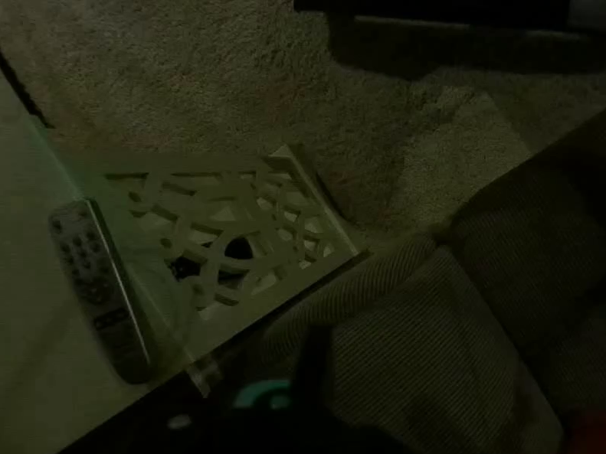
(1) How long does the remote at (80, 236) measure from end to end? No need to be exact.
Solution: The longest measurement of the remote at (80, 236) is around 164 millimeters.
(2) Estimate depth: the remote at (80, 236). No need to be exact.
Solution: The remote at (80, 236) is at a depth of 475 millimeters.
